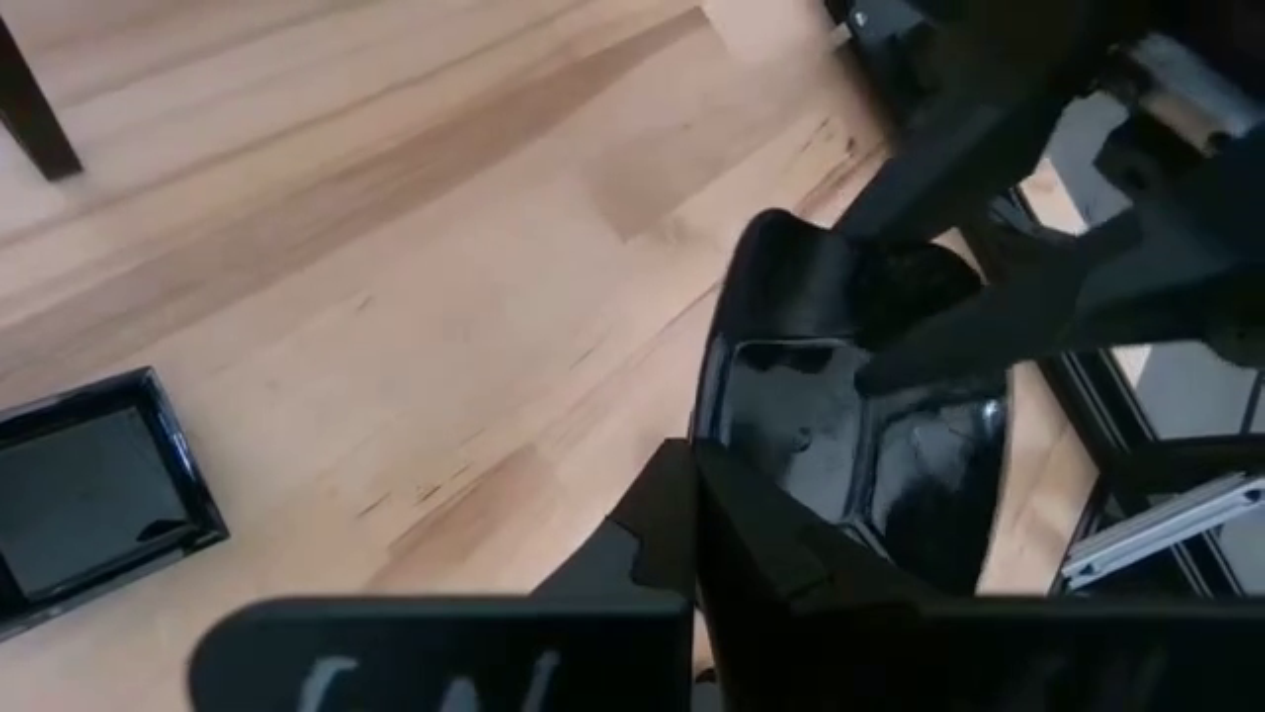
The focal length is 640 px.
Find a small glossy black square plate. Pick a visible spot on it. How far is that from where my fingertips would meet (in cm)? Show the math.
Where the fingertips would meet: pixel (696, 474), depth ≈ 11.0 cm
Small glossy black square plate: pixel (107, 505), depth ≈ 20.3 cm
Forward = object depth − fingertip depth = 20.3 − 11.0 = 9.3 cm
Right of the fingertips ≈ -18.0 cm
Down from the fingertips ≈ 2.7 cm
Straight-line distance = √(forward² + right² + down²) = √(9.3² + (-18.0)² + 2.7²) = 20.4 cm
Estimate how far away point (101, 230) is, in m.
0.221
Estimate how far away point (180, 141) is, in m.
0.238
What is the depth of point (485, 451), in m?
0.274
